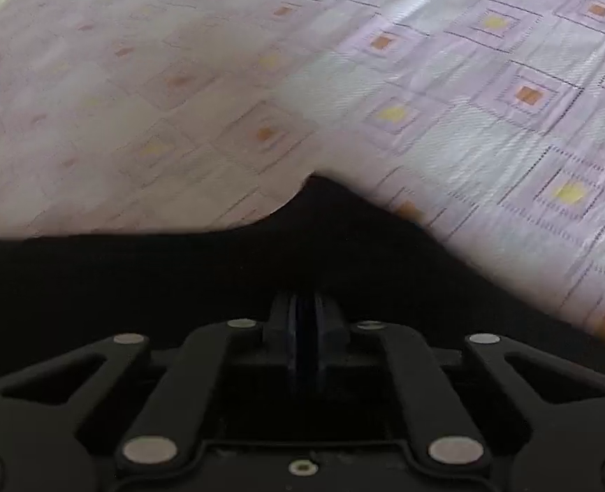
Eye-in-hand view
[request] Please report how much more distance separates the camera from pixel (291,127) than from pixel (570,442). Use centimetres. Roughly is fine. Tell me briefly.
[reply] 16 cm.
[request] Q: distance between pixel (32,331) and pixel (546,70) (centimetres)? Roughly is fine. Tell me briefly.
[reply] My estimate is 23 cm.
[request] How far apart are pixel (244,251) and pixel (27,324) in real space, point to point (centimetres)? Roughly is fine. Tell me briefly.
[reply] Roughly 9 cm in a straight line.
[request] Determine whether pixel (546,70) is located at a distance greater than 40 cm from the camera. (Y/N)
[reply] N
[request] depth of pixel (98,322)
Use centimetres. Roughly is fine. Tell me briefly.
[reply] Somewhere near 17 cm.
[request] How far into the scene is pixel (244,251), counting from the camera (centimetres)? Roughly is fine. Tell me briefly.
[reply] Roughly 16 cm.
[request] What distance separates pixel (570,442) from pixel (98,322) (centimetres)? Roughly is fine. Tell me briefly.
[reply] ~15 cm
